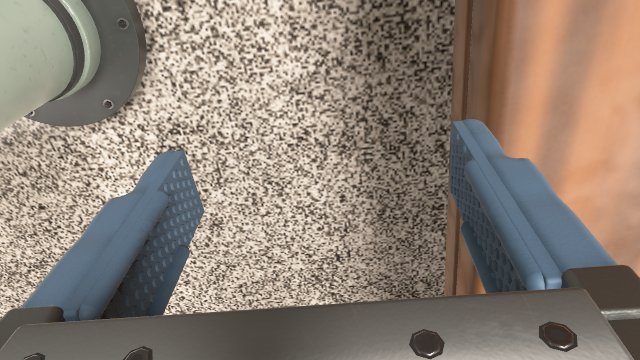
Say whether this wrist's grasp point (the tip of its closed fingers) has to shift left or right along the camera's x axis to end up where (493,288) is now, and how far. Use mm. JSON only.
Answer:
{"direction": "right", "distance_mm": 45}

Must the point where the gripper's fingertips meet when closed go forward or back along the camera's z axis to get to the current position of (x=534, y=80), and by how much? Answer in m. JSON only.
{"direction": "forward", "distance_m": 0.082}

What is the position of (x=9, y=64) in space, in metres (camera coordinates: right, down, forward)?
(-0.541, -0.201, 0.721)

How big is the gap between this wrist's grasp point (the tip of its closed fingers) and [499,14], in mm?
147

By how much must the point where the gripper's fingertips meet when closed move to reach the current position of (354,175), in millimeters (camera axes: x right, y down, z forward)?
(101, -9, 1051)

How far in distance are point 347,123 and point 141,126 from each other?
56.7 cm

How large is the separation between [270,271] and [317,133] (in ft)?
1.791

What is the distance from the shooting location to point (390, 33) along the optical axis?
39.09 inches

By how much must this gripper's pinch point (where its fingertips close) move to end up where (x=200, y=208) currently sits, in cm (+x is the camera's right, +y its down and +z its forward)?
(-4.5, 1.5, 0.5)

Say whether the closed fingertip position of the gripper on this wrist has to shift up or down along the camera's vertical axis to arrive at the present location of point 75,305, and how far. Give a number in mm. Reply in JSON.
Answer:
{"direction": "down", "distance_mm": 31}

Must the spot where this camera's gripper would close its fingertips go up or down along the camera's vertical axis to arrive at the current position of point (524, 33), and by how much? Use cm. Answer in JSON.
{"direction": "up", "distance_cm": 7.5}

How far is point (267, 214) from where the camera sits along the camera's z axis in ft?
4.225

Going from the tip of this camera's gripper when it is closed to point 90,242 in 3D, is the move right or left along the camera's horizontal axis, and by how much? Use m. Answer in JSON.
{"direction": "left", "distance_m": 0.059}

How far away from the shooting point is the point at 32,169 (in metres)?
1.224

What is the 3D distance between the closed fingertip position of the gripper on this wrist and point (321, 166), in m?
1.039

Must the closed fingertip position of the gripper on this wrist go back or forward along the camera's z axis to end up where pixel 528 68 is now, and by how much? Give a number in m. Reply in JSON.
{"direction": "forward", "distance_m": 0.079}

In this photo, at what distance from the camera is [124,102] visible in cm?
105.6

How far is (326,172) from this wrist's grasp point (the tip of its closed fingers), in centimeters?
104.9

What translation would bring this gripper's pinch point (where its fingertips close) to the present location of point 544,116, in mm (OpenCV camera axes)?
(134, -34, 93)

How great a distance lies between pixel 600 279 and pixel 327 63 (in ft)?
3.313
